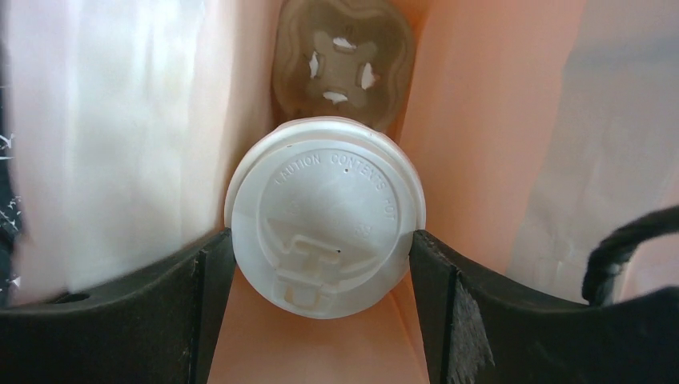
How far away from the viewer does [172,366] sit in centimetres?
9.0

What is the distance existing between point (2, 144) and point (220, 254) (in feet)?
0.841

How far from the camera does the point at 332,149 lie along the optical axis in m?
0.131

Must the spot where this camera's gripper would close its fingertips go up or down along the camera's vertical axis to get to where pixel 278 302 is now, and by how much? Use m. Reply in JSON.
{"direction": "down", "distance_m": 0.027}

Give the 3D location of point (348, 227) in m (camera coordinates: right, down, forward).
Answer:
(0.003, 0.013, 0.141)

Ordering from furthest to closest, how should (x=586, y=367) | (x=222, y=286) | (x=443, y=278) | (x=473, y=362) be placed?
(x=222, y=286) > (x=443, y=278) > (x=473, y=362) > (x=586, y=367)

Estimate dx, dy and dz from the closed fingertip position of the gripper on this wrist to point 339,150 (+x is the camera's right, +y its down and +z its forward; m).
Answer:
(0.007, -0.035, -0.018)

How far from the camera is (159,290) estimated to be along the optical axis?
0.083 metres

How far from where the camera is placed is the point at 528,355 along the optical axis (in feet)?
0.194

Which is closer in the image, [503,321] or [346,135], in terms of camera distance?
[503,321]

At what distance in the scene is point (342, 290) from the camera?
5.73 inches

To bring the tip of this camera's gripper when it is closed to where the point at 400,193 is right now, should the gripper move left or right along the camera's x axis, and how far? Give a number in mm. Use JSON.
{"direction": "right", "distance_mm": 32}

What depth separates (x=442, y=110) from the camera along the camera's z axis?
0.613ft

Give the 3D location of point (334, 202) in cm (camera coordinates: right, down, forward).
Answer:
(-0.2, 0.3, 13.8)

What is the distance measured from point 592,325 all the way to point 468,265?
5.5 cm

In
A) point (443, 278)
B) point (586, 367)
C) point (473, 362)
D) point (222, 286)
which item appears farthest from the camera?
point (222, 286)

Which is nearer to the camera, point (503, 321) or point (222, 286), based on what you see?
point (503, 321)

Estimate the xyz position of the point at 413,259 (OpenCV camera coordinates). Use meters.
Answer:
(0.030, 0.026, 0.140)

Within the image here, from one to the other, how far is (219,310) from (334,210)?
2.22 inches

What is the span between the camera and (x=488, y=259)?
144 mm

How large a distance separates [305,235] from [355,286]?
0.030m

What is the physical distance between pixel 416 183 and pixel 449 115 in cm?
6.4

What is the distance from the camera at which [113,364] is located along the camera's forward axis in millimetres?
66

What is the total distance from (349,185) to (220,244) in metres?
0.053

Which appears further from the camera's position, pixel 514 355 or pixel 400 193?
pixel 400 193

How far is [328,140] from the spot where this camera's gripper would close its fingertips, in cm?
4.3

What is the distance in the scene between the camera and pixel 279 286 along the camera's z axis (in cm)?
14.4
